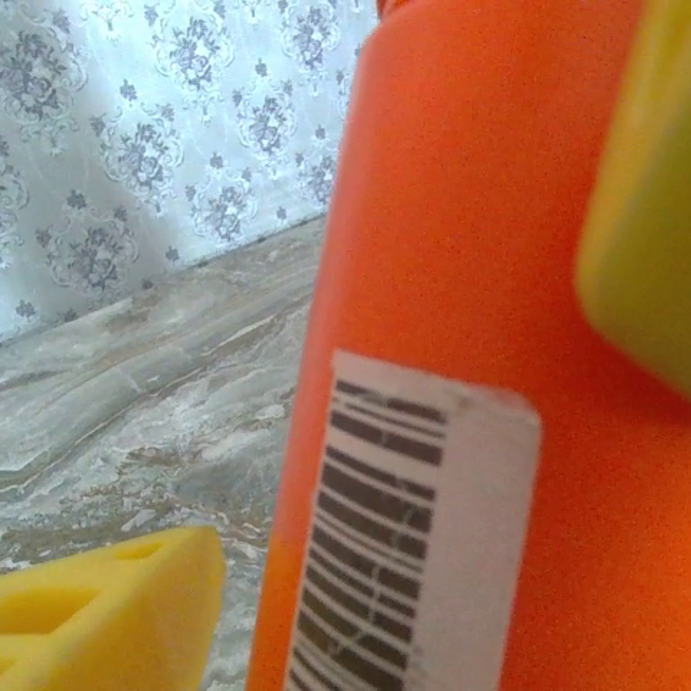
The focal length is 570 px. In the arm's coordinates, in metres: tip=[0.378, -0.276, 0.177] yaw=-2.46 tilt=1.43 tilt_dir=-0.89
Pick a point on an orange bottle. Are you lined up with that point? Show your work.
Orange bottle: at (533, 434)
Where the gripper would land if it went straight down: below the image
Error right in the image: about 0.005 m
Error up in the image: about -0.031 m, after correcting for the viewing angle (in raw pixels, the point is above the landing spot)
Image right, in the arm's axes = (cos(yaw), sin(yaw)) = (cos(-2.46), sin(-2.46)) = (-0.777, -0.630)
Image up, in the arm's axes = (-sin(yaw), cos(yaw)) = (0.630, -0.777)
Move = error right * image right + error up * image up = 0.005 * (-0.777, -0.630) + (-0.031) * (0.630, -0.777) = (-0.023, 0.021) m
New position = tip + move = (0.378, -0.276) + (-0.023, 0.021) = (0.355, -0.255) m
Distance to move = sqrt((-0.023)^2 + 0.021^2) = 0.031 m
Lined up (within 0.02 m)? 0.031 >= 0.02, so no
